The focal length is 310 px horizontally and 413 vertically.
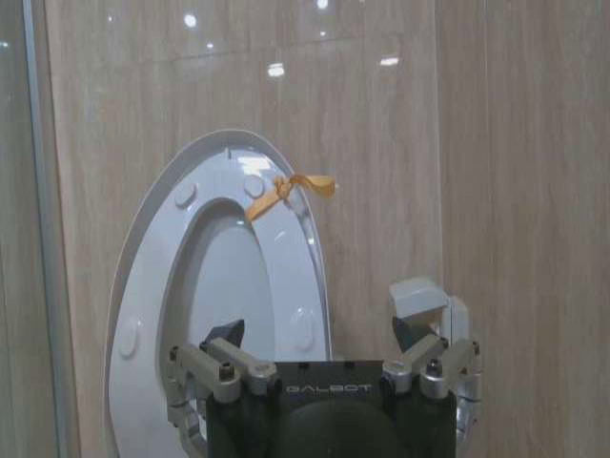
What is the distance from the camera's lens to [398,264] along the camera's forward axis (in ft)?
2.58

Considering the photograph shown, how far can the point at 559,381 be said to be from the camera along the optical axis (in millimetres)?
369

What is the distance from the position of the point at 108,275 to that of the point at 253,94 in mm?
551

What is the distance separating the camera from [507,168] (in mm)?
472

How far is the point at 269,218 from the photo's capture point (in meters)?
0.53

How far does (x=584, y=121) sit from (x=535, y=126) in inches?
3.23

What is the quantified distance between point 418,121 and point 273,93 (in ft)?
1.27

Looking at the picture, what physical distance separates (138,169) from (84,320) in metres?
0.35

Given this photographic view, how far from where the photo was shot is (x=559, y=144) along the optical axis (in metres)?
0.36

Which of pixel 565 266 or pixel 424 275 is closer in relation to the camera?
pixel 565 266

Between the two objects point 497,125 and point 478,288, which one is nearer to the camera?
point 497,125

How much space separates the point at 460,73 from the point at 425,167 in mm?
192

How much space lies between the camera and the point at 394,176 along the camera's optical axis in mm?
792

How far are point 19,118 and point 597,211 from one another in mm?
1188

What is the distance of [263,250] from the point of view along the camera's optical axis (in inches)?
20.28

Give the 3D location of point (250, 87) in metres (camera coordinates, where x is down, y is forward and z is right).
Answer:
(-0.291, 0.821, -0.155)

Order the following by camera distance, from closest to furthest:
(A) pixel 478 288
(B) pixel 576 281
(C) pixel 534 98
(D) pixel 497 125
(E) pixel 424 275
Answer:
(B) pixel 576 281, (C) pixel 534 98, (D) pixel 497 125, (A) pixel 478 288, (E) pixel 424 275

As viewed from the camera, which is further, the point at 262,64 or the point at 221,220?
the point at 262,64

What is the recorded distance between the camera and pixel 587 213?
0.32 metres

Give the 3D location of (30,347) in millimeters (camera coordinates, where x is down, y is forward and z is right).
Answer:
(233, 797, -735)

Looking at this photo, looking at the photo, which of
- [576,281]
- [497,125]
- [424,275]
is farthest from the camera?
[424,275]

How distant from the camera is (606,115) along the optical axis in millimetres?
300

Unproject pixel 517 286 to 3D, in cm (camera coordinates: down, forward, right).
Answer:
(6.3, 45.5, 31.7)
